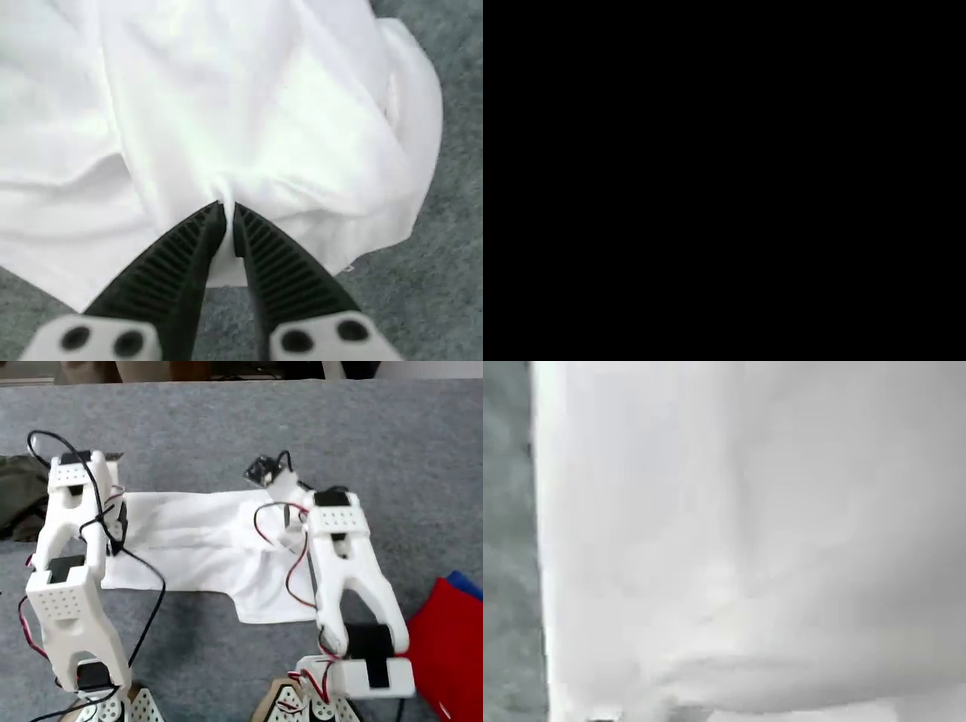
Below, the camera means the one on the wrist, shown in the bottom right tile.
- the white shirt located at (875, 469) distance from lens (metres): 0.11
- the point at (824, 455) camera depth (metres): 0.11
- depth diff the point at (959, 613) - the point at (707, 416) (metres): 0.02
